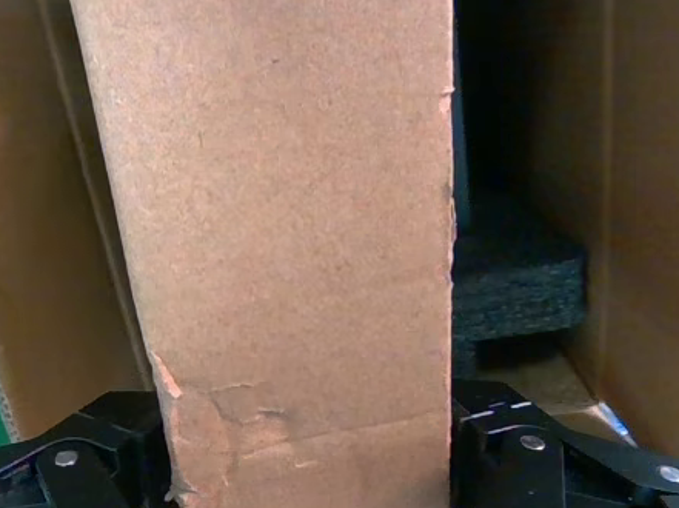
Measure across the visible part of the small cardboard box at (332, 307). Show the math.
True span ≈ 5.4 cm
Edge pixels: (137, 307), (448, 307)
Span in pixels = 448 - 137 = 311 px
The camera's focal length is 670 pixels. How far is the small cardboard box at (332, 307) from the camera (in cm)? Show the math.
Distance from the camera = focal length × true span / span in pixels = 670 × 5.4 / 311 = 11.6 cm
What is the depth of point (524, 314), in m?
0.394
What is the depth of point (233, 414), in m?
0.124
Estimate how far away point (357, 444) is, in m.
0.127
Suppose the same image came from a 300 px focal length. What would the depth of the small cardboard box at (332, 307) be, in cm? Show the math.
Distance from the camera = focal length × true span / span in pixels = 300 × 5.4 / 311 = 5.2 cm
